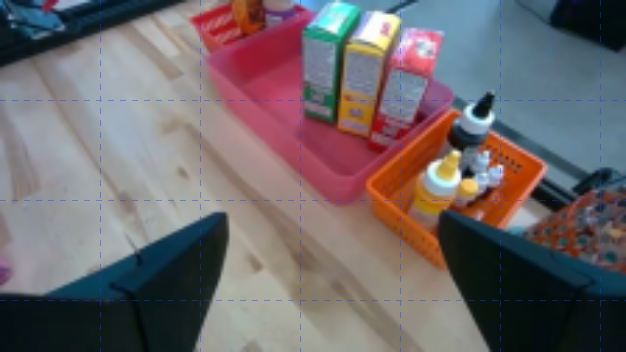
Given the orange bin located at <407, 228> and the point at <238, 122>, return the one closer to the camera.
The orange bin located at <407, 228>
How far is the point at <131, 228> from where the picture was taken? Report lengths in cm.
33.1cm
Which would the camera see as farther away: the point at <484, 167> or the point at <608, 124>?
The point at <608, 124>
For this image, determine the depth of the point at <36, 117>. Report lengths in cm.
42.5cm
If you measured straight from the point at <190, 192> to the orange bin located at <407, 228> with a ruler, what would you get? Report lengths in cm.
23.7cm
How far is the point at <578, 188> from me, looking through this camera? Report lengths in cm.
35.1cm
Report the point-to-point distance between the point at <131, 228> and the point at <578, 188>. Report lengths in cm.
48.9cm
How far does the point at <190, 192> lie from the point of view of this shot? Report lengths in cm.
35.9cm
